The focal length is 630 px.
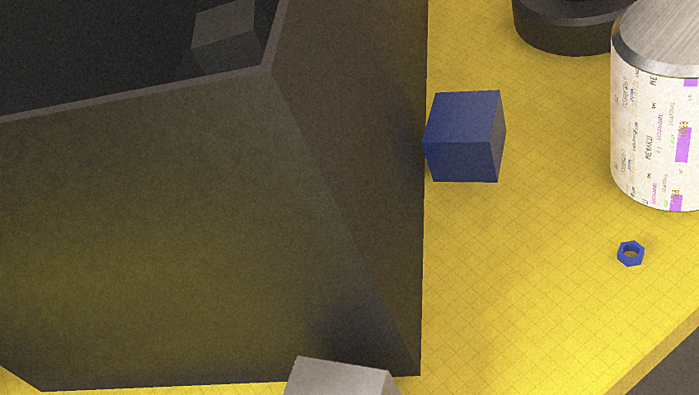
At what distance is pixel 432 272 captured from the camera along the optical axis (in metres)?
0.396

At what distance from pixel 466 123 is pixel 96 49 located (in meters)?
0.312

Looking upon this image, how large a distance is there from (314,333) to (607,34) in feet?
1.011

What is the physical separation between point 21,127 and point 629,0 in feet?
1.335

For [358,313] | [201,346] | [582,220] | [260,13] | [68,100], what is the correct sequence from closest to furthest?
[358,313]
[201,346]
[582,220]
[68,100]
[260,13]

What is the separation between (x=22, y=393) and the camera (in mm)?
431

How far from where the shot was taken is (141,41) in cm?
58.5

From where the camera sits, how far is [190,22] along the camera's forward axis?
2.101 feet

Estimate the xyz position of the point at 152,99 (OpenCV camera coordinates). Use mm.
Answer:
(-65, -32, 211)

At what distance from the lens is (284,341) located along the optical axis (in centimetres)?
33.7

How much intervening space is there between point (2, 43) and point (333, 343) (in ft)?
0.996

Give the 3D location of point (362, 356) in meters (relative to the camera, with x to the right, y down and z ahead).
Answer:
(0.007, 0.086, 0.343)

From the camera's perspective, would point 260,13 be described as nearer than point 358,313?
No

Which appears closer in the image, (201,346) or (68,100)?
(201,346)

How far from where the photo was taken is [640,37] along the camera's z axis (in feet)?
1.040

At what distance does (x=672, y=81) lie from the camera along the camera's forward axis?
11.87 inches

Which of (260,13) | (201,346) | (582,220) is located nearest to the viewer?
(201,346)

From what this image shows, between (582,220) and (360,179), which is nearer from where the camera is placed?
(360,179)

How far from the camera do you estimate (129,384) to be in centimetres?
40.3

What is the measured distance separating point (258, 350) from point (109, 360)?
0.098 m

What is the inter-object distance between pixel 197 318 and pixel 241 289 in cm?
4.2

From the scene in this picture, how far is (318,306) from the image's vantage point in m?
0.305

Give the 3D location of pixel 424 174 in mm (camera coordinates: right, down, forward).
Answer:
(53, -17, 449)
